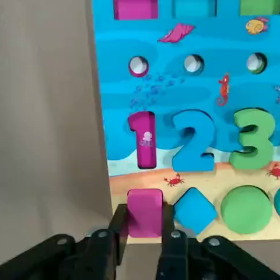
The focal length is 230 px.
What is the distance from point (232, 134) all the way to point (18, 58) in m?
0.15

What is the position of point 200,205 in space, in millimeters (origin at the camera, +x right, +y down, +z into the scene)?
(43, 47, 159)

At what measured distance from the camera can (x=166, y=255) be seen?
86 mm

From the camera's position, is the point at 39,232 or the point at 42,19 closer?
the point at 42,19

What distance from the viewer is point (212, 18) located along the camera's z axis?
133 mm

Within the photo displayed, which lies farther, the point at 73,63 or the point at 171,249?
the point at 73,63

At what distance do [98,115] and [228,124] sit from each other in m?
0.09

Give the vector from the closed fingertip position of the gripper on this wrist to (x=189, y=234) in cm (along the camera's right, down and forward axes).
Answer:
(2.9, 1.0, -0.8)

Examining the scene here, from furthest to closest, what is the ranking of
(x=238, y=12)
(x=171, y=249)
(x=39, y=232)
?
(x=39, y=232), (x=238, y=12), (x=171, y=249)

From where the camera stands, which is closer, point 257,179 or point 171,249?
point 171,249

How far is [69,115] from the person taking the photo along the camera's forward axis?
0.16 metres

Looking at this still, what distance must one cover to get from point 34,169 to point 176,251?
12.2 cm

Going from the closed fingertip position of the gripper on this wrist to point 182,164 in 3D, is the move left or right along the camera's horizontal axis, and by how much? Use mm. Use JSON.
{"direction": "right", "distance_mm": 25}

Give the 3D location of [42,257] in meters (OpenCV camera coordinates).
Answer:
(-0.040, 0.048, 0.095)

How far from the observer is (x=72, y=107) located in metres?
0.16

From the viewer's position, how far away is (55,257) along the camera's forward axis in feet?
0.32

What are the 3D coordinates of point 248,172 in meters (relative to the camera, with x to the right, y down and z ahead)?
(0.077, 0.023, 0.155)

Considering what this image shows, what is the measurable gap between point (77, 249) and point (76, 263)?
0.02 metres

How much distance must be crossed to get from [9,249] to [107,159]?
114mm

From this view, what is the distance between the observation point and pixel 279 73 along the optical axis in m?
0.14

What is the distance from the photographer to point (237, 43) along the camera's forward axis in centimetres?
13.5

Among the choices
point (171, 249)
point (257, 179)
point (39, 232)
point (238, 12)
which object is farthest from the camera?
point (39, 232)

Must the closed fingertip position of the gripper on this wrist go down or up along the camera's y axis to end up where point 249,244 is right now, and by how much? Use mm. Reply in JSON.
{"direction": "down", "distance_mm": 30}

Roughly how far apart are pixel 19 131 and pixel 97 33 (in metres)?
0.09

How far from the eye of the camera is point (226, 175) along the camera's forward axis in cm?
15.7

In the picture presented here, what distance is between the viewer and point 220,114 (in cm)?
14.6

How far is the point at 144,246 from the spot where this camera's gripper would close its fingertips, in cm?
3.9
